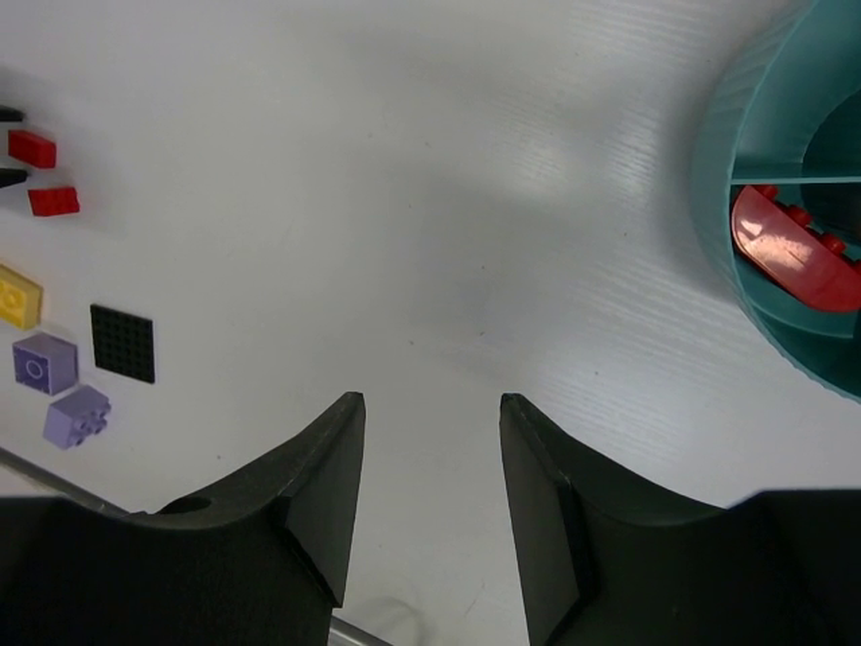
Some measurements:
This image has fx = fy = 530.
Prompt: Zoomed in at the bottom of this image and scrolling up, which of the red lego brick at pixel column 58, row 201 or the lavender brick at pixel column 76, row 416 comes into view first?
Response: the lavender brick

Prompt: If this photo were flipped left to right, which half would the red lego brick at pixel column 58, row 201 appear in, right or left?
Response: right

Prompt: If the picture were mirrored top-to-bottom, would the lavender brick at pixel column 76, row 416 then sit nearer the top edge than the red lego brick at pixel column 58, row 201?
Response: yes

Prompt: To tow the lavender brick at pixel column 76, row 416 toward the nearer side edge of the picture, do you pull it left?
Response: yes

